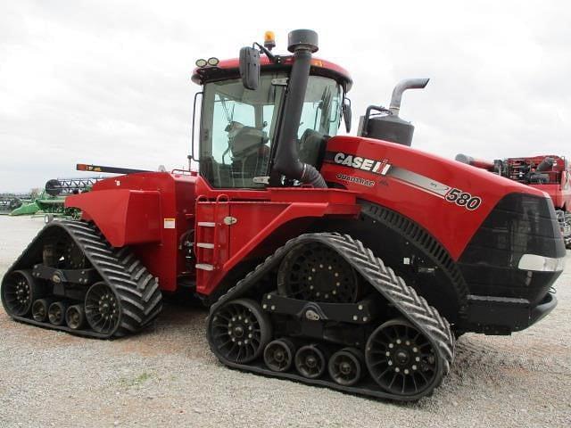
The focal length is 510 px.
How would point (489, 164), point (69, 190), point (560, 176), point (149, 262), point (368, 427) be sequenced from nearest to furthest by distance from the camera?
point (368, 427), point (149, 262), point (489, 164), point (560, 176), point (69, 190)

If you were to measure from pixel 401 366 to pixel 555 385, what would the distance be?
1519 mm

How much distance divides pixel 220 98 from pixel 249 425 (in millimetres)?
3281

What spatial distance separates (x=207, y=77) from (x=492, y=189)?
10.0 feet

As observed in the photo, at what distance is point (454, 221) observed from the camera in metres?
4.07

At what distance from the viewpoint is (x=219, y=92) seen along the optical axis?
17.5 ft

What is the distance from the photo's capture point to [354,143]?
15.4 ft

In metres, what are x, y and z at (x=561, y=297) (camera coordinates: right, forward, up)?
(4.42, 8.18, -1.34)

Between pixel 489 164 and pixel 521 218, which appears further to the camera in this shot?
pixel 489 164

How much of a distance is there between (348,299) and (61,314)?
3.46 metres

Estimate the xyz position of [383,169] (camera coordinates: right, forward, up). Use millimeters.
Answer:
(837, 4375, 378)

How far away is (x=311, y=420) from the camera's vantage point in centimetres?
345

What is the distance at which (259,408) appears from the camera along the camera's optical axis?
3.62 m

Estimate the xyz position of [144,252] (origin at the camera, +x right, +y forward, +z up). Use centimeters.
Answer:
(-163, 589, -45)

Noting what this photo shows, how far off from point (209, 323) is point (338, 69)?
2.75 m

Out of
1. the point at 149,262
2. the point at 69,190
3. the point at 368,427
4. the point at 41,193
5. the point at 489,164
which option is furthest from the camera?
the point at 41,193

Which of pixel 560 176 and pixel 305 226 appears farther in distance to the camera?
pixel 560 176

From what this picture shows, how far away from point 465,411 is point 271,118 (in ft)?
9.90

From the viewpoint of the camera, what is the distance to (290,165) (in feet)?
14.9

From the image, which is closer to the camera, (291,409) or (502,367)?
(291,409)

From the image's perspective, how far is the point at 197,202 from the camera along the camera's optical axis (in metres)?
5.15

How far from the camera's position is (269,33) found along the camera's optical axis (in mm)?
4848

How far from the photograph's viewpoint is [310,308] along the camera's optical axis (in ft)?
13.4
